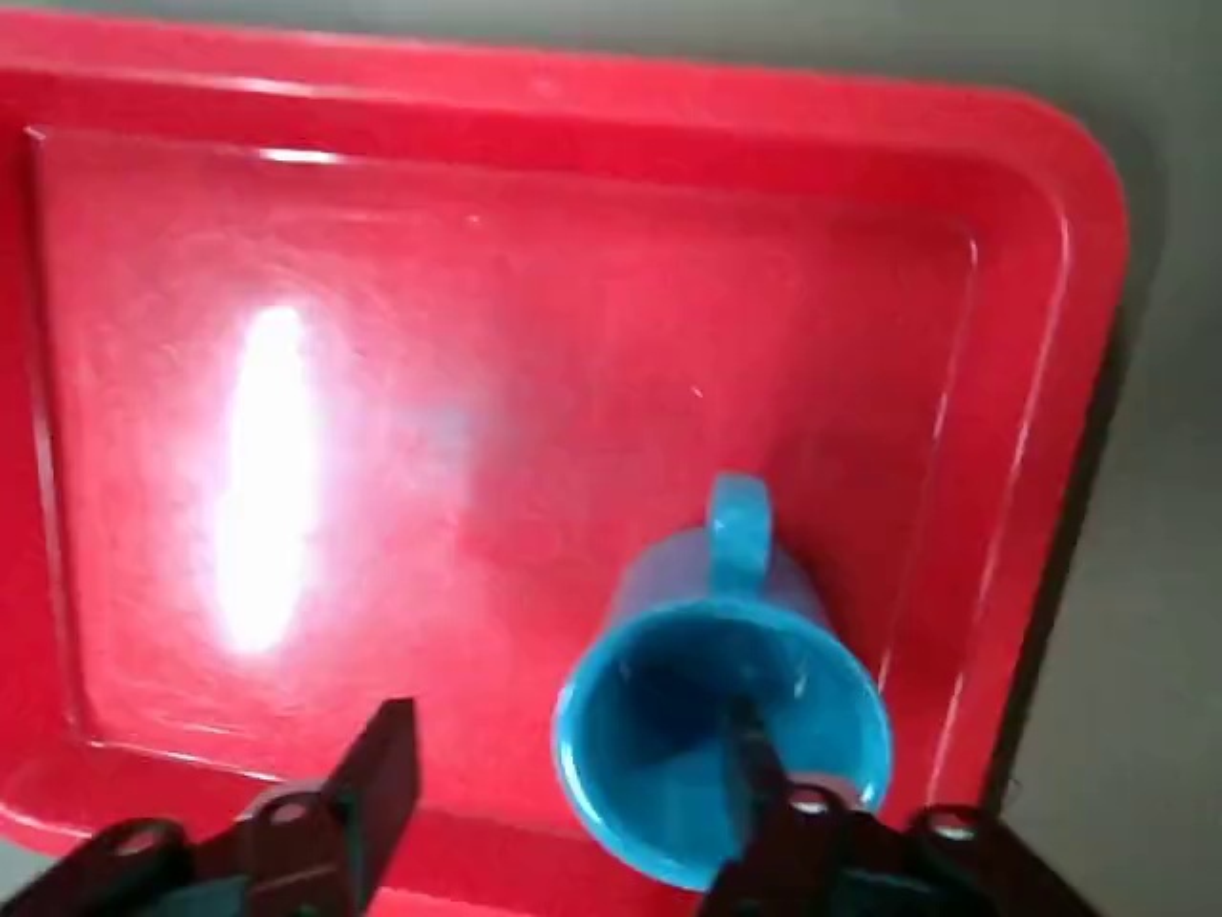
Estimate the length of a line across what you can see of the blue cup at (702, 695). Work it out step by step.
Physical size ~ 7.2 cm
Opposite edges: (559, 775), (828, 626)
Size in the image = sqrt((828 - 559)**2 + (775 - 626)**2) = 308 px
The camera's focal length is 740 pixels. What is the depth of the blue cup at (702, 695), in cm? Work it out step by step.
Depth = focal length * physical size / size in the image = 740 * 7.2 / 308 = 17.3 cm
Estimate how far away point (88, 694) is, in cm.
27.3
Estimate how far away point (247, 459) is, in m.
0.242
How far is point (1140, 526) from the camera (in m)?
0.214
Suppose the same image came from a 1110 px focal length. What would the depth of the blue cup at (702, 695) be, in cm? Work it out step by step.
Depth = focal length * physical size / size in the image = 1110 * 7.2 / 308 = 25.9 cm
